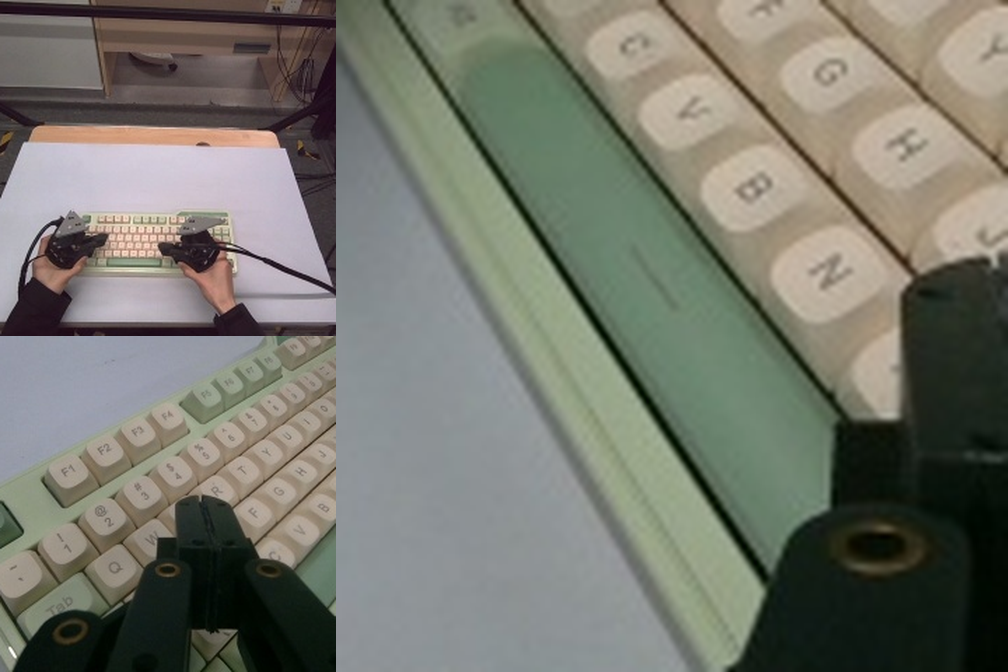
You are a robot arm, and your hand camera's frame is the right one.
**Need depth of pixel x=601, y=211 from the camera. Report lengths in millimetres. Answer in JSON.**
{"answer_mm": 169}

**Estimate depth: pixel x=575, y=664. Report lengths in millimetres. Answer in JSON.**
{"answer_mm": 164}

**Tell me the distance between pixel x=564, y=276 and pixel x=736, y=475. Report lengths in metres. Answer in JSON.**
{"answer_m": 0.046}

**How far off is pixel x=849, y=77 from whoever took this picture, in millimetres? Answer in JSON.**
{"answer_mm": 163}

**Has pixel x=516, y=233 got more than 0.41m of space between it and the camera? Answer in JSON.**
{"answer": false}

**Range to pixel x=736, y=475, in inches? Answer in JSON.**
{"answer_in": 5.5}

